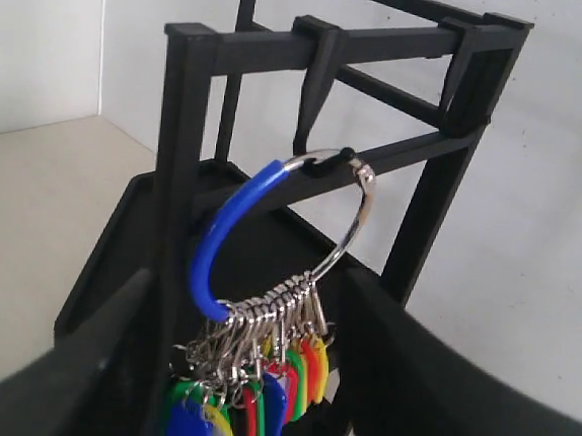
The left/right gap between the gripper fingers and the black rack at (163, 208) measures 29 millimeters left.
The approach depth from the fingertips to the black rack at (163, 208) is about 46 millimeters.
